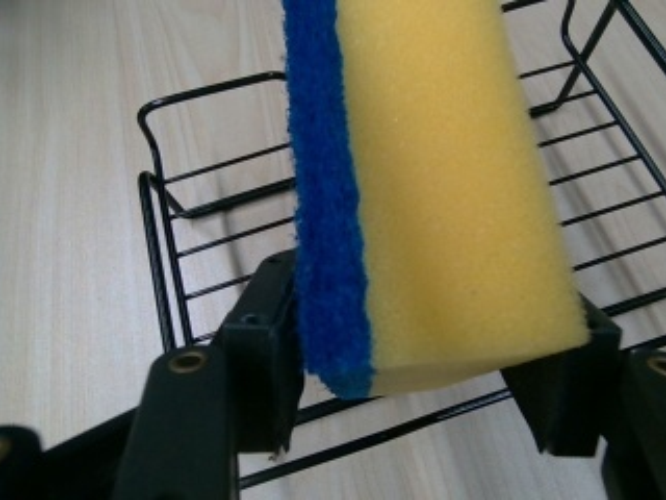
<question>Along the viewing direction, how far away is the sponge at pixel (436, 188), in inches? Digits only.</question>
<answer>2.5</answer>
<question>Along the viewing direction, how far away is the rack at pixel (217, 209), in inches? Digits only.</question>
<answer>8.9</answer>
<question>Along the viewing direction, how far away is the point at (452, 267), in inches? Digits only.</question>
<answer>2.4</answer>
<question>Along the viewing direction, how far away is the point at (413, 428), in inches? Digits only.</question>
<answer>5.4</answer>
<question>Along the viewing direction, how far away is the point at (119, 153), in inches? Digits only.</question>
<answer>9.7</answer>
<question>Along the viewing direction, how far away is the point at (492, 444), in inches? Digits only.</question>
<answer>6.9</answer>
